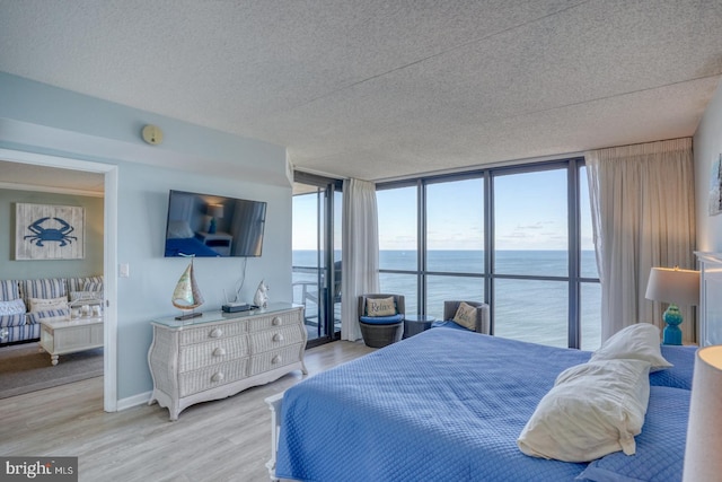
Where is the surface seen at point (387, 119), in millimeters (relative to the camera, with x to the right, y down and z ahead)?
(215, -986, 3018)

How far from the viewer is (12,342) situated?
16.6 feet

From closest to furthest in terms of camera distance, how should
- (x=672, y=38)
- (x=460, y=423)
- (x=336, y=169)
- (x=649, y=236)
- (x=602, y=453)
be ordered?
(x=602, y=453) → (x=460, y=423) → (x=672, y=38) → (x=649, y=236) → (x=336, y=169)

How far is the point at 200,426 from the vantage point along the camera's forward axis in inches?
111

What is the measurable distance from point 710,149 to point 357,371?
9.37ft

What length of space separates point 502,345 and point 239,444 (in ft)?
6.44

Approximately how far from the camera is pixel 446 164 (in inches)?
184

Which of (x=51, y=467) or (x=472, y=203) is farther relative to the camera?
(x=472, y=203)

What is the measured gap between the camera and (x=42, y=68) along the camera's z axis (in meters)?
2.17

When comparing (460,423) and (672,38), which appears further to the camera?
(672,38)

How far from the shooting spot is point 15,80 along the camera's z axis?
228cm

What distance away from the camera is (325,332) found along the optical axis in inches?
211

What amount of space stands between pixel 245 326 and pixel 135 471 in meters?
1.37

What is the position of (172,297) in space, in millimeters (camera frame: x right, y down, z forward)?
(-1730, 516, 3414)

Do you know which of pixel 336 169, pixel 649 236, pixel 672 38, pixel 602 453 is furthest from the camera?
pixel 336 169

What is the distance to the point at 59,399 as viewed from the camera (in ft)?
10.9

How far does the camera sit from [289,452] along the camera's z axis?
1816 millimetres

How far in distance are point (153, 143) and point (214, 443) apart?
2.24 meters

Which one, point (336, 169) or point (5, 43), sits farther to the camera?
point (336, 169)

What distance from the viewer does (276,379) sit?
378 cm

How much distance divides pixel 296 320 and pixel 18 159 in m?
2.60

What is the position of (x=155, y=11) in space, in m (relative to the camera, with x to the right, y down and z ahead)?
(-0.90, -1.00, 1.63)

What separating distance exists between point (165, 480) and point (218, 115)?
8.16 feet
